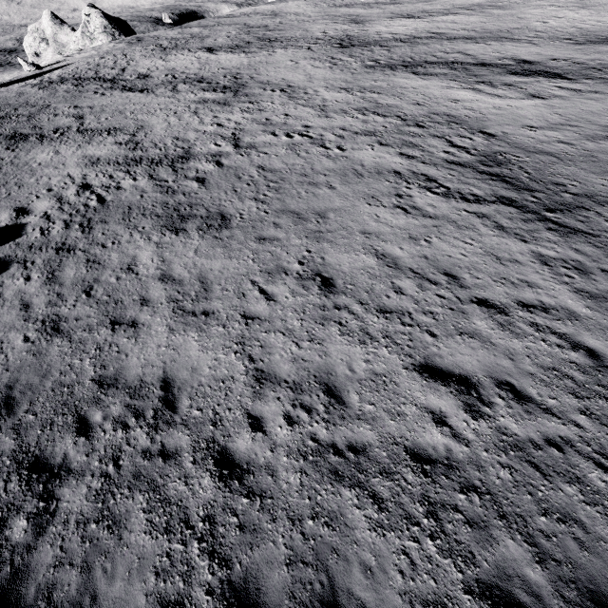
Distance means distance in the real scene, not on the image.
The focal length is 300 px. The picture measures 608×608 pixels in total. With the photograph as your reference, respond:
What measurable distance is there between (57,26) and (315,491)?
91842 mm

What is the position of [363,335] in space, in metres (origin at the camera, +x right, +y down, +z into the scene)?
(1.66, 0.89, 8.52)

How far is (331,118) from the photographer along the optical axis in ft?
69.7

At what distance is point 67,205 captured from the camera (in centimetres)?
1487

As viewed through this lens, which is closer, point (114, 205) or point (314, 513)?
point (314, 513)

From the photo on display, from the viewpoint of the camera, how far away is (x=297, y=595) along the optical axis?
193 inches

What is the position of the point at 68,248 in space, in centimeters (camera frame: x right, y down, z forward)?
(-960, -227, 1241)

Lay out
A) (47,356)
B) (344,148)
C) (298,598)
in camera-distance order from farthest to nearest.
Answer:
(344,148), (47,356), (298,598)

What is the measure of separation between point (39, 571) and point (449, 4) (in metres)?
87.0

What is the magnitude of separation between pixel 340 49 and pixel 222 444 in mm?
47830

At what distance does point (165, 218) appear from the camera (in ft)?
44.3

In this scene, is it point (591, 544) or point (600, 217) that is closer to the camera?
point (591, 544)

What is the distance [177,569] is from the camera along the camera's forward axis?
5223mm

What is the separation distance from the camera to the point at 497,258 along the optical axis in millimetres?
10469

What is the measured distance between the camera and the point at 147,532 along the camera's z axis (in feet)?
18.5

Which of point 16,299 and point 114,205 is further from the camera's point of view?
point 114,205

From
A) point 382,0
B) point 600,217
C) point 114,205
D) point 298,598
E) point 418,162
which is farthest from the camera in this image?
point 382,0

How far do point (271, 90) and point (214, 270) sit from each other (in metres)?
24.1

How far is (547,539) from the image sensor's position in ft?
17.0

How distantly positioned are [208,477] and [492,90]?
102 ft

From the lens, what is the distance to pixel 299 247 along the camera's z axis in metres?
11.6

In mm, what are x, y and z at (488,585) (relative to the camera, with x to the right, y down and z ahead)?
(2920, 4452, 4805)

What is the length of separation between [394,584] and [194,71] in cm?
4519
